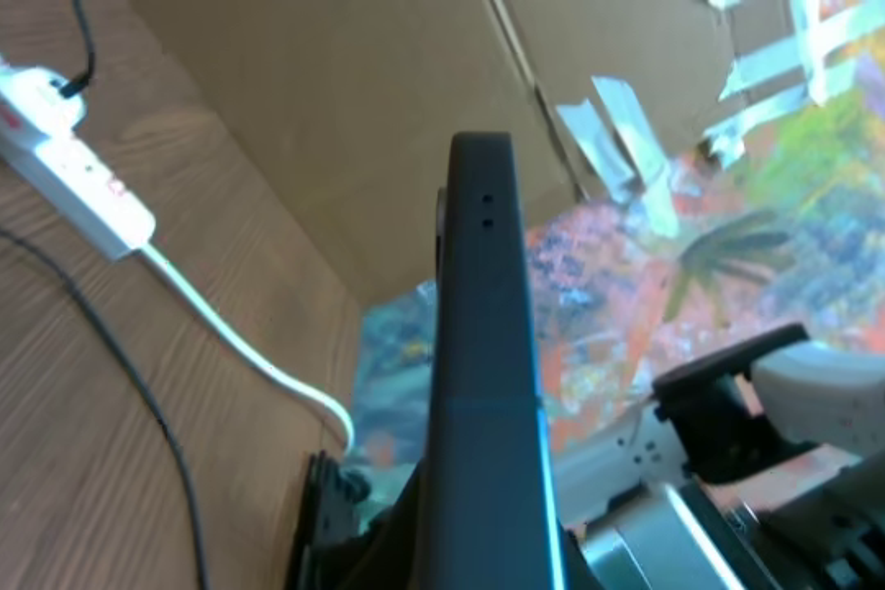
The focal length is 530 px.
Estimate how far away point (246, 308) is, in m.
0.617
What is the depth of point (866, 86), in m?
0.898
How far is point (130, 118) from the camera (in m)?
0.579
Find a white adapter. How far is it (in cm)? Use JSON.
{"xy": [13, 108], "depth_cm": 37.0}
